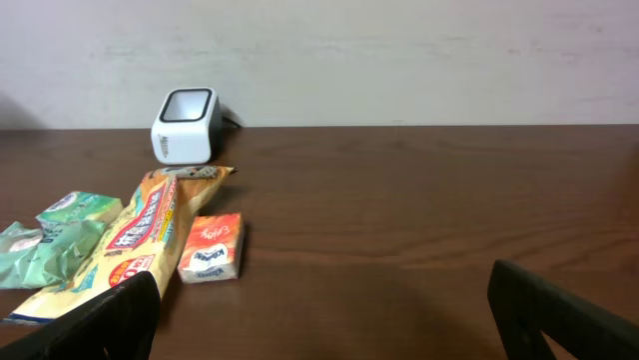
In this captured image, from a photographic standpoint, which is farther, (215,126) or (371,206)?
(215,126)

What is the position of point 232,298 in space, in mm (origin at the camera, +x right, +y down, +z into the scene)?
(-75, 107, 289)

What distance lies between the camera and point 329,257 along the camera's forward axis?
32.7 centimetres

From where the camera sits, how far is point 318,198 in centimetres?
41.4

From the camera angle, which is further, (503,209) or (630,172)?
(630,172)

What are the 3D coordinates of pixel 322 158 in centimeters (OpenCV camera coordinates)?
(1.0, -3.1, 50.6)

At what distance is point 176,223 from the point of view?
12.37 inches

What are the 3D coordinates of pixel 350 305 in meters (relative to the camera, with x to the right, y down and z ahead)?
(0.030, 0.109, 0.278)

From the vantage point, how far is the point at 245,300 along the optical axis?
286mm

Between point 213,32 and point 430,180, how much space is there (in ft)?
1.392

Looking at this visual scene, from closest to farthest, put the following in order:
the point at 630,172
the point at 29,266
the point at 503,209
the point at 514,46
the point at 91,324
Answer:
1. the point at 91,324
2. the point at 29,266
3. the point at 503,209
4. the point at 630,172
5. the point at 514,46

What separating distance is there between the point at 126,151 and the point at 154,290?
0.547 meters

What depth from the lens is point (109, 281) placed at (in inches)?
10.47

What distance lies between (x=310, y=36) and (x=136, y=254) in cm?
41.9

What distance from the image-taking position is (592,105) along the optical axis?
22.19 inches

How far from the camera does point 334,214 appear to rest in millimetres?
386

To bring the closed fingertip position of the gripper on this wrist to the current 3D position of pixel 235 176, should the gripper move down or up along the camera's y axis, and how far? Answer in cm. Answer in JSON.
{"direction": "up", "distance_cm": 3.8}

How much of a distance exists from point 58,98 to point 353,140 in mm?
576

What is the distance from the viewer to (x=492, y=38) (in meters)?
0.519

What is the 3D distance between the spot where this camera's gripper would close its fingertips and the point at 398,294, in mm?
214

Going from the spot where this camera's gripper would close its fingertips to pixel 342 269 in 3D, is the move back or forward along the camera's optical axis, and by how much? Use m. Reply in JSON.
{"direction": "forward", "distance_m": 0.218}

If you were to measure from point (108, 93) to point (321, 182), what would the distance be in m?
0.466

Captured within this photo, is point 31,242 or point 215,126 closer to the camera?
point 31,242

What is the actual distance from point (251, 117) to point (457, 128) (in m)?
0.382

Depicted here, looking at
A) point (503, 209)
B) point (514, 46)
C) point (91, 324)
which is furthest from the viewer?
point (514, 46)

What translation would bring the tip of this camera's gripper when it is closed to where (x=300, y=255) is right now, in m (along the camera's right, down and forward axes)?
(-0.017, 0.043, 0.236)

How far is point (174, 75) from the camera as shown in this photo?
58.4cm
